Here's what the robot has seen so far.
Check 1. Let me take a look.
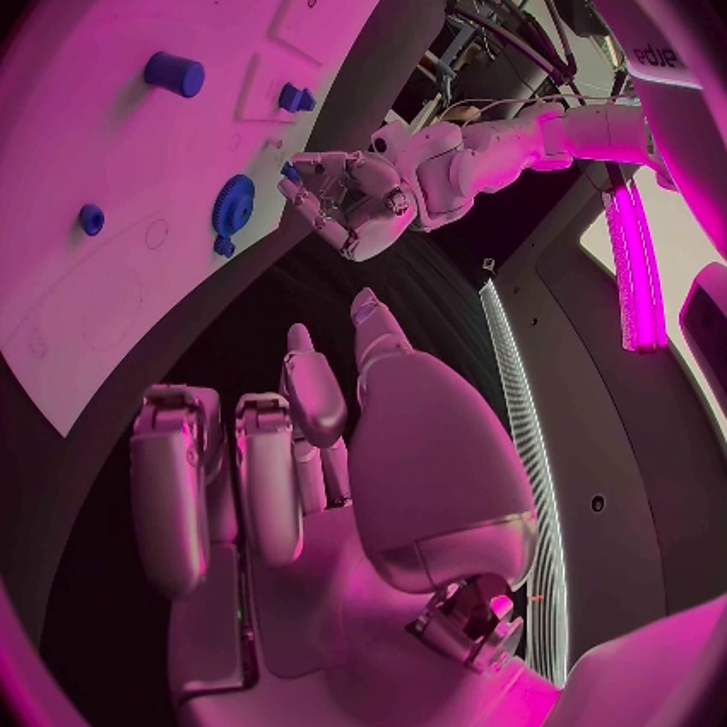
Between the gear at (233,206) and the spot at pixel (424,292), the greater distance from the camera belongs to the spot at pixel (424,292).
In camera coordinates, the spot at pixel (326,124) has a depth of 29.6 cm.
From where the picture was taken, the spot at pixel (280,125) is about 20.5 cm away.
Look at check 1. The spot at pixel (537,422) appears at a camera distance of 147.3 cm.
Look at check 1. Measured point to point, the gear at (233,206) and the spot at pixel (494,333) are 270.5 cm apart.
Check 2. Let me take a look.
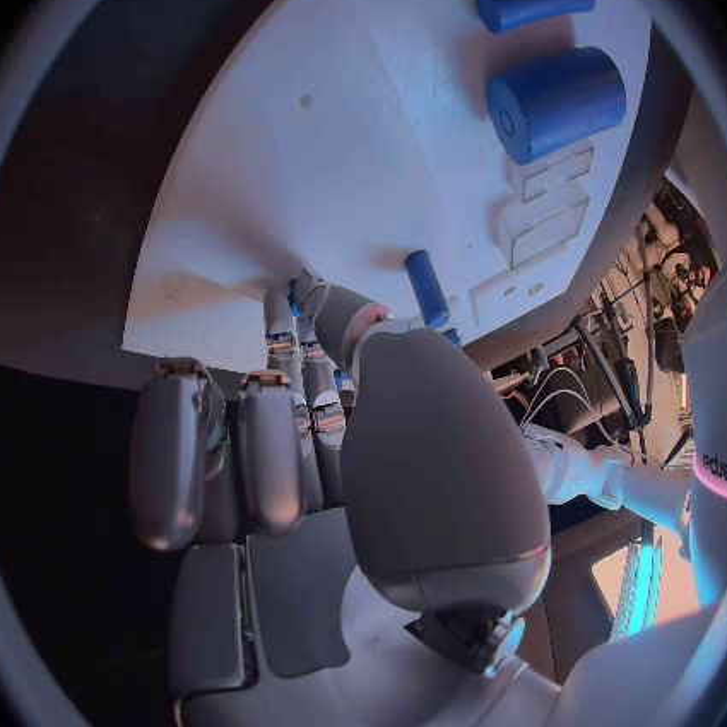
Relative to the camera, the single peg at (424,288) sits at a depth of 12.7 cm.
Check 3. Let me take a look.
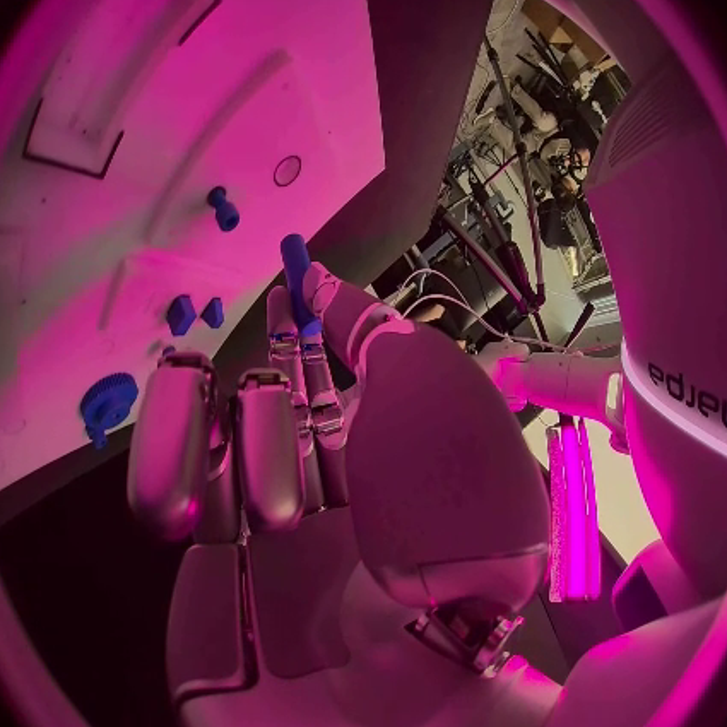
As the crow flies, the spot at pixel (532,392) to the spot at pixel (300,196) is 44.9 cm.
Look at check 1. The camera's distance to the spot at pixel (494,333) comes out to 235.9 cm.
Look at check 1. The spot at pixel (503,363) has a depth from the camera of 207.8 cm.
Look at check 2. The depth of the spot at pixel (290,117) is 6.6 cm.
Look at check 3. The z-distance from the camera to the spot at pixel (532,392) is 36.6 cm.
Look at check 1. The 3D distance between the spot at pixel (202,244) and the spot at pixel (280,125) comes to 14.1 cm.
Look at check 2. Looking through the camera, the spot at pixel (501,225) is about 13.2 cm away.
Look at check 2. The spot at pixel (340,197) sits 10.2 cm from the camera.
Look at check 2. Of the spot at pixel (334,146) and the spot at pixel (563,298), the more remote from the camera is the spot at pixel (563,298).
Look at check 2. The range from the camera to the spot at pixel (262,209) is 9.4 cm.
